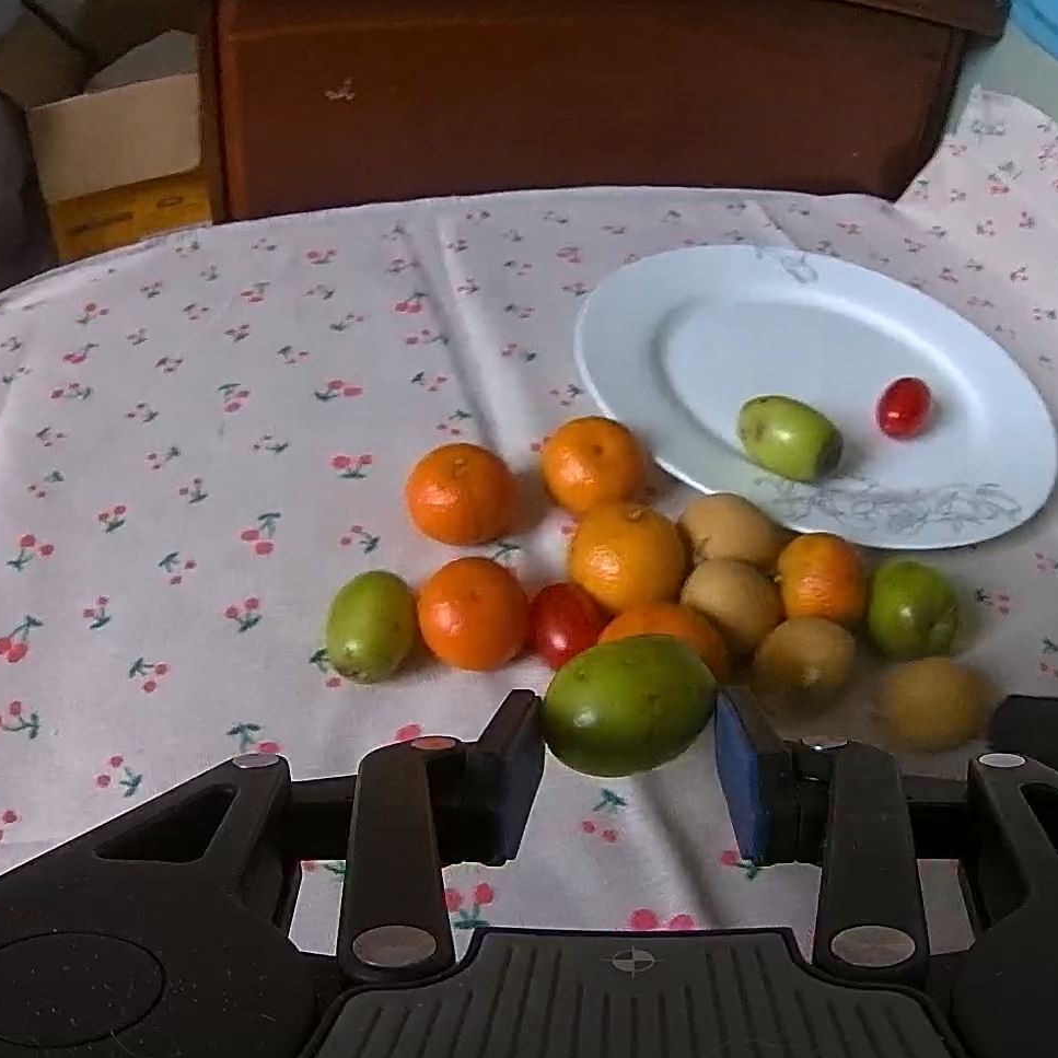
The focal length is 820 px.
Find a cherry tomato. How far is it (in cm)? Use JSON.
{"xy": [903, 406], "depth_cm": 30.0}
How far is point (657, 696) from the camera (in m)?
0.14
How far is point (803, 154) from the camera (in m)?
0.47
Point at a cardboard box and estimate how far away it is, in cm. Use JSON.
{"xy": [108, 162], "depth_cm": 41.6}
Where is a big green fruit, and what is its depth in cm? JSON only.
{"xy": [630, 704], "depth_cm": 14.3}
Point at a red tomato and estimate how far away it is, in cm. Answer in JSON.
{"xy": [568, 620], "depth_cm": 21.1}
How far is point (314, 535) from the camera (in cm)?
23.9
